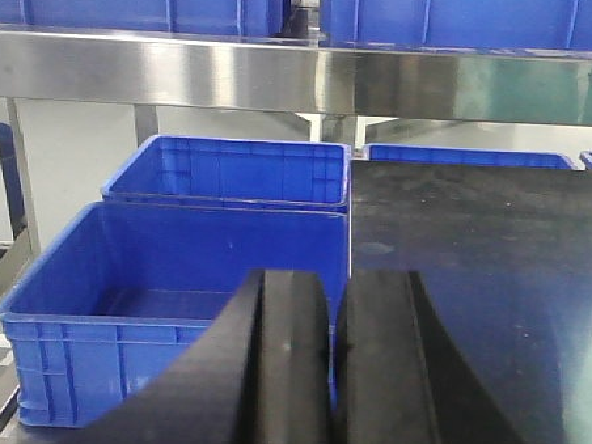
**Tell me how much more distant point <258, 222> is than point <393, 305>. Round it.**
approximately 107 centimetres

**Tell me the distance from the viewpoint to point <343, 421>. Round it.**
approximately 8 centimetres

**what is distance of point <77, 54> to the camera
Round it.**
approximately 56 centimetres

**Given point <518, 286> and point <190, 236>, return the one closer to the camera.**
point <518, 286>

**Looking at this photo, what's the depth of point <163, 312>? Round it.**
approximately 121 centimetres

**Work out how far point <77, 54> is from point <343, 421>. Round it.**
approximately 54 centimetres

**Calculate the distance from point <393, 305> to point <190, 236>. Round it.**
approximately 111 centimetres

